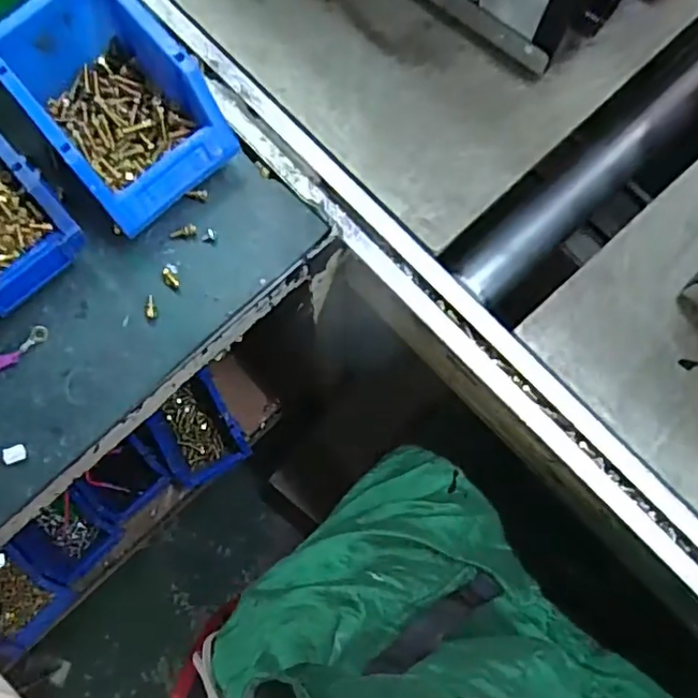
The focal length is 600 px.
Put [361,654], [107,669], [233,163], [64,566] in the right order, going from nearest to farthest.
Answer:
[361,654]
[233,163]
[64,566]
[107,669]

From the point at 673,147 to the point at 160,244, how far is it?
0.410 meters

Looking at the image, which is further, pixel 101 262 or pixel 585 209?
pixel 585 209

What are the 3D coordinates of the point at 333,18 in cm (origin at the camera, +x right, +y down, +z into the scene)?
(-1.5, -27.1, 53.6)

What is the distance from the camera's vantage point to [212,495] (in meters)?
1.110

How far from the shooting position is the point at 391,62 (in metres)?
0.526

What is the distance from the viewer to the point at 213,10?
536mm

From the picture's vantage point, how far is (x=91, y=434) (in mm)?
424

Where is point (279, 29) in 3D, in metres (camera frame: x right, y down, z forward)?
(-0.061, -0.264, 0.535)

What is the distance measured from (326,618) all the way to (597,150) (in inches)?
16.86

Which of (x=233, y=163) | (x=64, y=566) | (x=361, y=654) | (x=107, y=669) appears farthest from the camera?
(x=107, y=669)

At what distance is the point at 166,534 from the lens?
1.108m

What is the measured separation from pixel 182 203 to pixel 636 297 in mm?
349

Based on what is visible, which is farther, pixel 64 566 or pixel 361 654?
pixel 64 566

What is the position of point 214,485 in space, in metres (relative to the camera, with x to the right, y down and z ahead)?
(-0.256, 0.260, 1.108)

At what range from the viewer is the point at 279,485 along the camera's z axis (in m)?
1.020

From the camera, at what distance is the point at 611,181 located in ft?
1.728

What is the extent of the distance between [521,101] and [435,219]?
119 millimetres

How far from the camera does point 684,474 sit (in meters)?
0.450

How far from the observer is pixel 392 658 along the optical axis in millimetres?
439

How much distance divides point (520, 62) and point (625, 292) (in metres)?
0.196

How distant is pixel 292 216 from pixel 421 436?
35.8cm

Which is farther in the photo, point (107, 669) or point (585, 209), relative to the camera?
point (107, 669)
